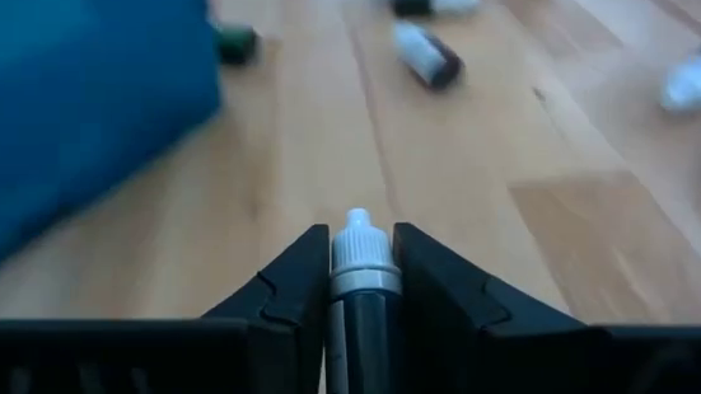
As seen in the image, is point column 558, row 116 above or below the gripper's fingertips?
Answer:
above
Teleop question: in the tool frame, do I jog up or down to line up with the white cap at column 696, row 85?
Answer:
up
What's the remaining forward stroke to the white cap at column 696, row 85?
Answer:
approx. 0.063 metres
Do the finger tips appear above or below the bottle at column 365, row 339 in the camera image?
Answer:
above
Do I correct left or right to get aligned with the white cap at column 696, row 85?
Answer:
right
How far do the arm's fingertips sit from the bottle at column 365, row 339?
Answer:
approx. 0.034 metres
